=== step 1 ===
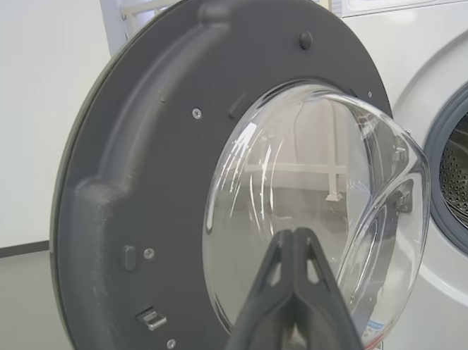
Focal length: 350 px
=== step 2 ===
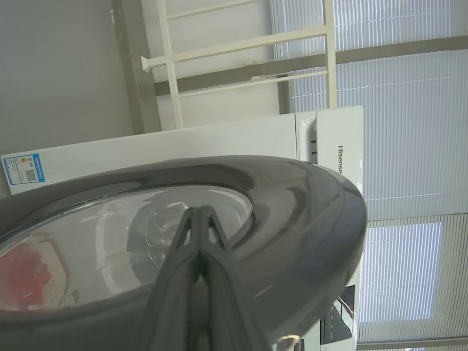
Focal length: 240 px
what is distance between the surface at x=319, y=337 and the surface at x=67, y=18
Roughly 123.9 centimetres in a straight line.
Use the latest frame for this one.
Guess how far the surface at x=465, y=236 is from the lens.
Close to 120.4 centimetres.
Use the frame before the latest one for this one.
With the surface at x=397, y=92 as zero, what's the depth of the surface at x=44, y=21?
It's 74.4 centimetres farther away.
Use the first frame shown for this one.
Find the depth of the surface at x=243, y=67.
Roughly 26.4 centimetres.
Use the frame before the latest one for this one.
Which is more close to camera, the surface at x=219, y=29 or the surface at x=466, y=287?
Should be the surface at x=219, y=29.
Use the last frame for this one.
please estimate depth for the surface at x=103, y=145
46.3 centimetres from the camera.
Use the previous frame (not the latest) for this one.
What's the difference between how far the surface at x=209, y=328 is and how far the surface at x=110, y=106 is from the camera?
Roughly 4.7 centimetres farther from the camera.
